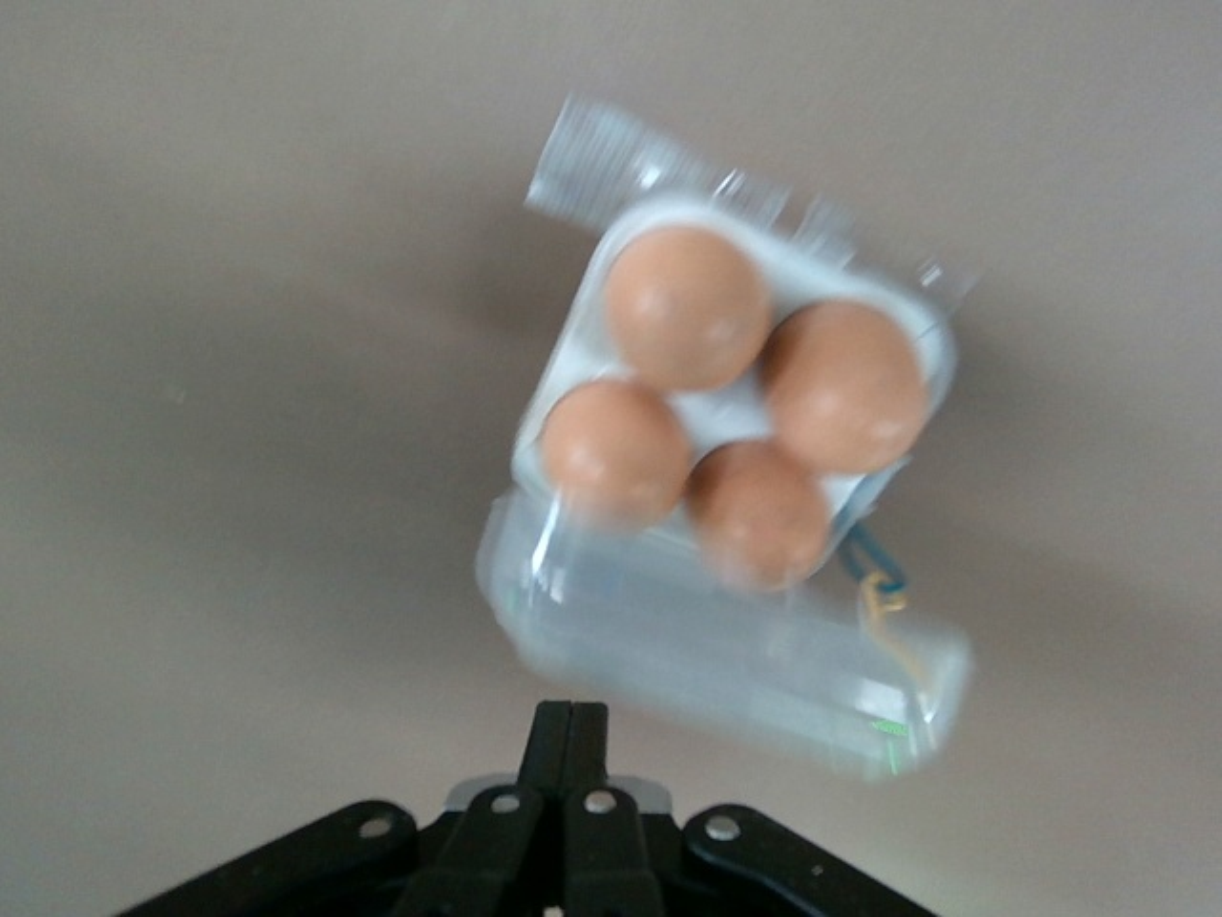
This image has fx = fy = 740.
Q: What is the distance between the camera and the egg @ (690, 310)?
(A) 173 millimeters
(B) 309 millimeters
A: A
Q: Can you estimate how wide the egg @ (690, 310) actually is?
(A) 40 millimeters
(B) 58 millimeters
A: A
